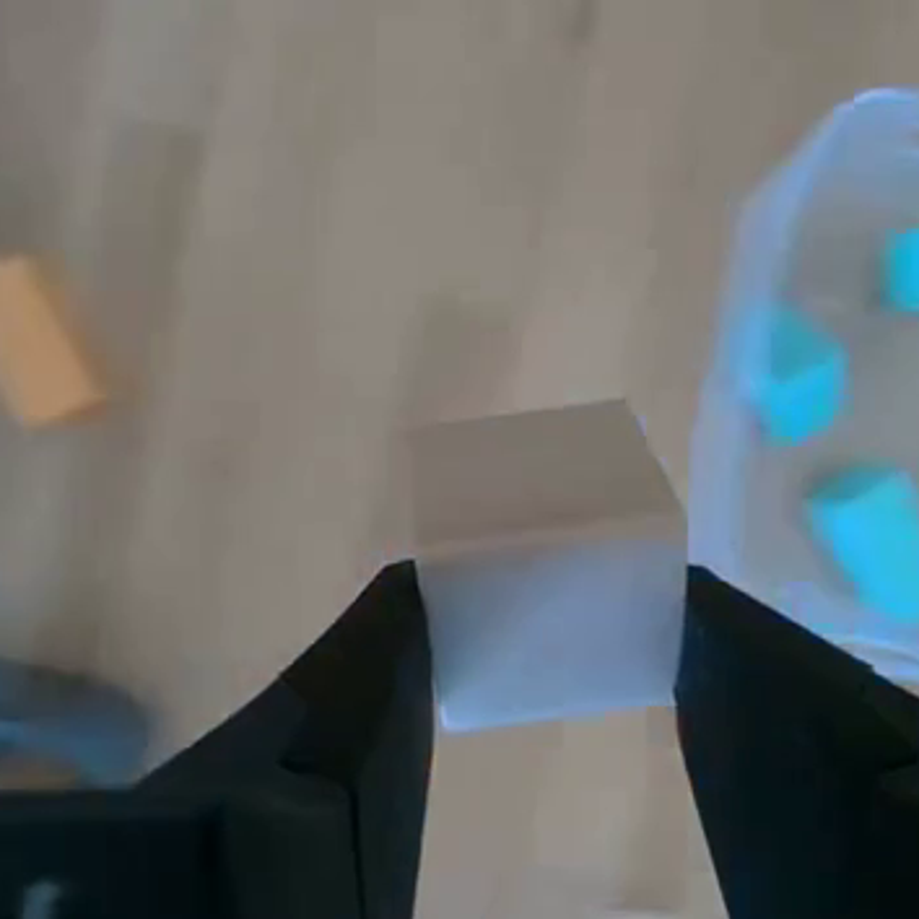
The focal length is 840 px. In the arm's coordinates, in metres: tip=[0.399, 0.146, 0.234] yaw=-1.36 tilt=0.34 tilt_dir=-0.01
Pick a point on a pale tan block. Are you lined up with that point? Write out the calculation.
Pale tan block: pixel (541, 585)
Going straight down, the gripper lands at: (560, 604)
Offset right in the image ≈ -0.005 m
Offset up in the image ≈ 0.005 m
Image right, in the arm's axes = (cos(yaw), sin(yaw)) = (cos(-1.36), sin(-1.36)) = (0.209, -0.978)
Image up, in the arm's axes = (-sin(yaw), cos(yaw)) = (0.978, 0.209)
Move = offset right · image right + offset up · image up = -0.005 · (0.209, -0.978) + 0.005 · (0.978, 0.209) = (0.004, 0.006) m
Goal = tip + move = (0.399, 0.146) + (0.004, 0.006) = (0.403, 0.152) m
Distance to move = √(0.004² + 0.006²) = 0.007 m
Lined up (within 0.02 m)? 0.007 < 0.02, so yes
